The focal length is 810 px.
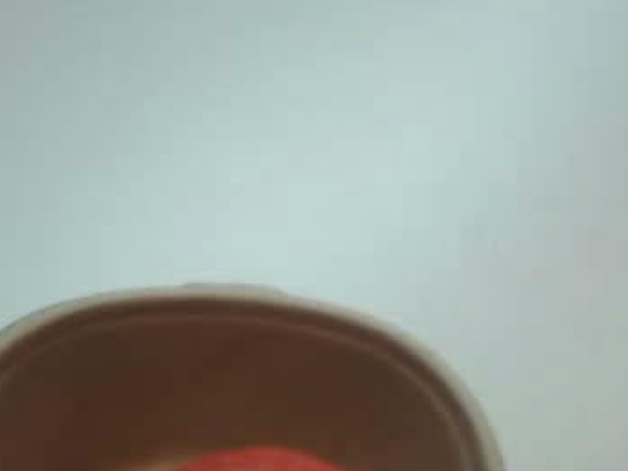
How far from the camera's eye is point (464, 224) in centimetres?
28.7

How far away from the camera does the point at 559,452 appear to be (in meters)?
0.23

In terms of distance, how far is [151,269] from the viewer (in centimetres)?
24.1

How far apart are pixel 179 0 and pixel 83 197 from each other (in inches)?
4.55

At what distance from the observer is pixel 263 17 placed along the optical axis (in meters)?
0.34

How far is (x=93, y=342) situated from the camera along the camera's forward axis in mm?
172

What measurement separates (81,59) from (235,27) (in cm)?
6.5

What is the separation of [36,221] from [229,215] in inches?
2.30

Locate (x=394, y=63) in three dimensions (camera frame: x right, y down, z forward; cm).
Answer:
(3.3, -7.1, 34.2)

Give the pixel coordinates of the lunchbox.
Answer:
(192, 353)

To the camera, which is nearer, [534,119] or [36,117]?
[36,117]

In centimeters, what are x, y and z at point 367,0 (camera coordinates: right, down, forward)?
(2.4, -10.3, 36.9)

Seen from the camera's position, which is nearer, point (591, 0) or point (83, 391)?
point (83, 391)

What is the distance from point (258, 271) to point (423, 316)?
2.12 inches

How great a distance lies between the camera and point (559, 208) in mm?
306

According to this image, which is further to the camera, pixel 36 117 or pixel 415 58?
pixel 415 58

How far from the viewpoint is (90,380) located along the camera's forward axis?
0.17 m

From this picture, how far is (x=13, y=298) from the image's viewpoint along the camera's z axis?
0.734ft
